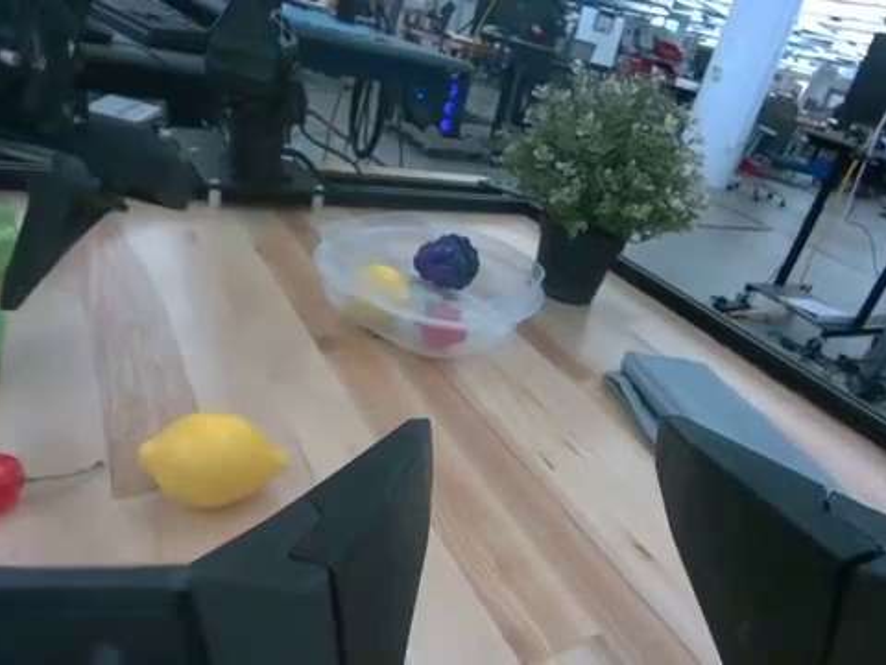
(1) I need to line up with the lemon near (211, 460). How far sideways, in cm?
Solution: 13.2 cm to the left, approximately.
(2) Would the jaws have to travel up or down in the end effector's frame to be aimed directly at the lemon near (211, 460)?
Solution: Shift down.
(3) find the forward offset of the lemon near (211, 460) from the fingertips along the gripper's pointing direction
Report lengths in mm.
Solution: 129 mm forward.
